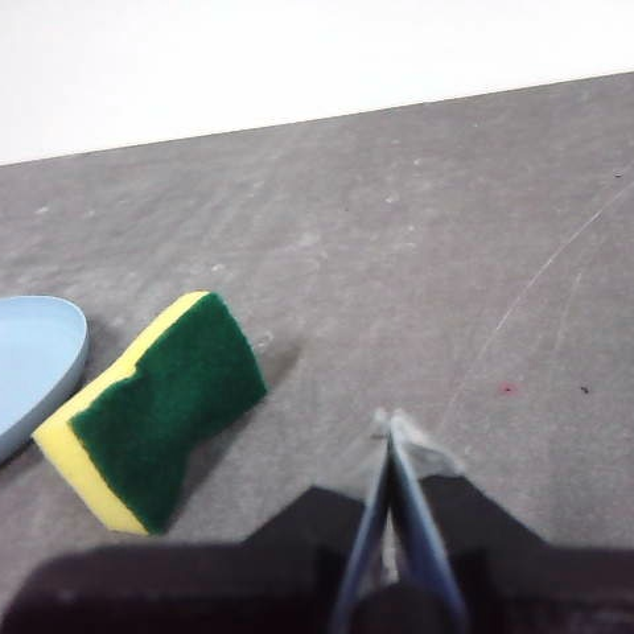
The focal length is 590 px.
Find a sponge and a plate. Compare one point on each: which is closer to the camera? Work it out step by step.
Sponge: at (120, 439), depth ≈ 25.4 cm
Plate: at (24, 344), depth ≈ 42.0 cm
Depths: 25.4 < 42.0
Closer: sponge
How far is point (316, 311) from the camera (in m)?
0.397
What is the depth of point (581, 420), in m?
0.279
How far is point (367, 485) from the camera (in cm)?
9.7
